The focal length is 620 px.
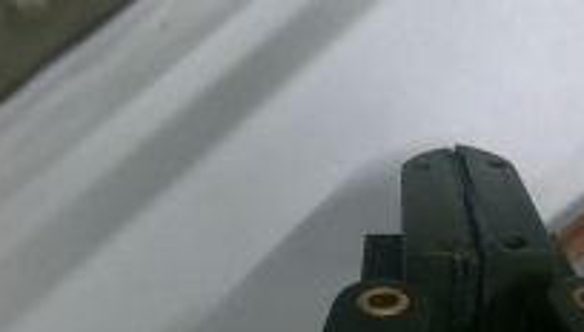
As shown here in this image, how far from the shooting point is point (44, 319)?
0.345 feet

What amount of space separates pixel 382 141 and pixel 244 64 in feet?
0.097

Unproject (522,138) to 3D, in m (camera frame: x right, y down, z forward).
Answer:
(0.043, -0.005, 0.111)

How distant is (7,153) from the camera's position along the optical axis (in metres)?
0.115

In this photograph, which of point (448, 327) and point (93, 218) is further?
point (93, 218)

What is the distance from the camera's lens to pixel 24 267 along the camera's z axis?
10.8cm

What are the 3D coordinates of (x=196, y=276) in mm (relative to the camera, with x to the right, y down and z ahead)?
(-15, 18, 106)

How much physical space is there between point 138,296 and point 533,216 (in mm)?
64

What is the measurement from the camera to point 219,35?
12.0 centimetres

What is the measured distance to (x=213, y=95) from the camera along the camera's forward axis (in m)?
0.117

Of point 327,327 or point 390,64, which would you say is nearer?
point 327,327

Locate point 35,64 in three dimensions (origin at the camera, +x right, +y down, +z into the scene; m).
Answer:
(-0.044, -0.018, 0.117)

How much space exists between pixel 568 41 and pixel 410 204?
6.1cm

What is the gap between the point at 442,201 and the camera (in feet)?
0.270

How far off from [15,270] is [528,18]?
103 mm

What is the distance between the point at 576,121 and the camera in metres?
0.112

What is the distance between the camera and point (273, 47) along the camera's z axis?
0.119m

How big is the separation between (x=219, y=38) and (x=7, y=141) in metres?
0.040

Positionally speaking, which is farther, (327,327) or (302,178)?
(302,178)

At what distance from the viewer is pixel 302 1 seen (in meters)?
0.122
